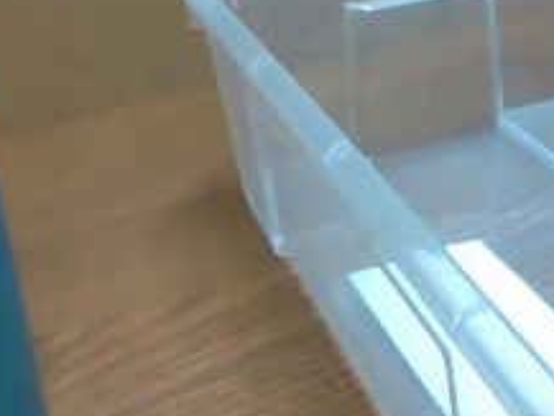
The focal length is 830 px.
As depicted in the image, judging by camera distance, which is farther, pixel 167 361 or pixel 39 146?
pixel 39 146

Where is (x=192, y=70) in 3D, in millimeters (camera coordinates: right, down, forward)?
(-65, -105, 627)

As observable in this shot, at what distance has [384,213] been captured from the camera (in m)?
0.223

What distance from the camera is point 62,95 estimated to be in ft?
1.969

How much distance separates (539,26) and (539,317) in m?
0.199

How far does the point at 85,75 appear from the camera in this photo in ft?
1.964

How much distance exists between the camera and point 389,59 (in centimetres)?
45.9

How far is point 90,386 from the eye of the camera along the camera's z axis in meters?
0.367

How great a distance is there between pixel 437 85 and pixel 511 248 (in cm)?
11.5

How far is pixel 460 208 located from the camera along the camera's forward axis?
1.461 feet

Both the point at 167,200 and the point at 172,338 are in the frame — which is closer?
the point at 172,338

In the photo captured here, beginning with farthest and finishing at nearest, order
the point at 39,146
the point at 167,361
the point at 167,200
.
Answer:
the point at 39,146 > the point at 167,200 > the point at 167,361

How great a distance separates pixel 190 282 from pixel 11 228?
0.429ft

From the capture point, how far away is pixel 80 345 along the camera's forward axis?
0.391 m

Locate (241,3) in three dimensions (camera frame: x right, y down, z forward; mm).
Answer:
(-18, -103, 411)

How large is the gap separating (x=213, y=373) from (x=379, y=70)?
195mm

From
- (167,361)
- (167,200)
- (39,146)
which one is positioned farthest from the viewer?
(39,146)

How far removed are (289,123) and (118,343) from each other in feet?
0.547

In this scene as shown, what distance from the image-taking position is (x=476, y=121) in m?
0.501

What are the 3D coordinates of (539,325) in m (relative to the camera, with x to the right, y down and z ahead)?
(0.113, 0.050, 0.363)

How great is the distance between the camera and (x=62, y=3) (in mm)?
568

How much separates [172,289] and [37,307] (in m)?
0.069
